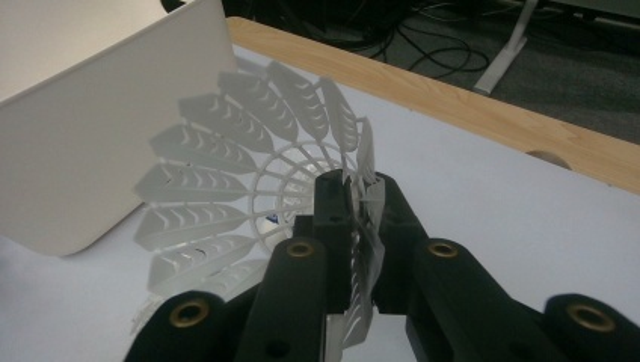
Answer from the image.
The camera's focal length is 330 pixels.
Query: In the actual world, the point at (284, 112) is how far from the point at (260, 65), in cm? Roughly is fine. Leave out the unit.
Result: 34
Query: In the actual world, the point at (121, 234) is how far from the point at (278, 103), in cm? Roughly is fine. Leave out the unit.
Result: 24
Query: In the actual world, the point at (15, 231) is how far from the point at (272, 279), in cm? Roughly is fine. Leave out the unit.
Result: 27
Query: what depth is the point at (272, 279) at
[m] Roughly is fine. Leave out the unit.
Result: 0.06
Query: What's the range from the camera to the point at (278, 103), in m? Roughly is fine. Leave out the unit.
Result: 0.15
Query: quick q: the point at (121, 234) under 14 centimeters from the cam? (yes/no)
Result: No
